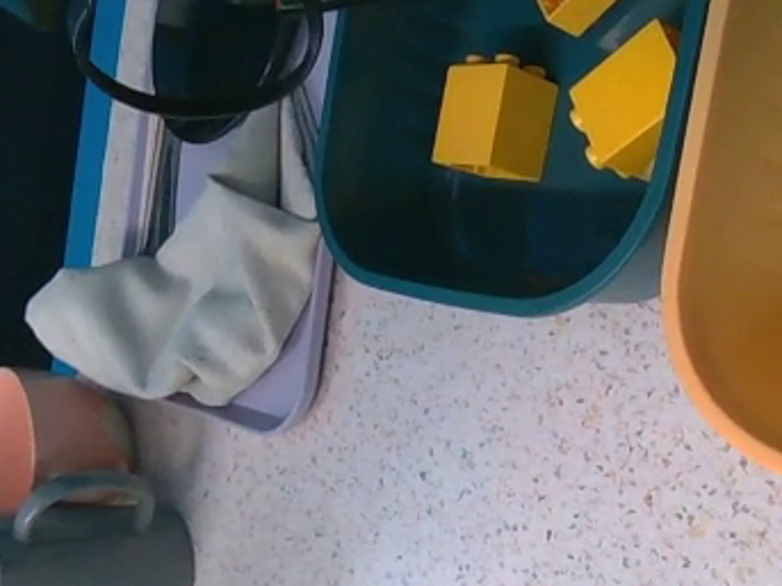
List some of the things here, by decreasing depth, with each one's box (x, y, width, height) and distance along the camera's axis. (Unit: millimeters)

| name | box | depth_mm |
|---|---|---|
| gray cloth | [25, 103, 294, 303] | 478 |
| lavender plastic tray | [123, 21, 210, 412] | 465 |
| yellow toy block | [433, 55, 126, 127] | 333 |
| yellow toy block | [570, 21, 107, 159] | 293 |

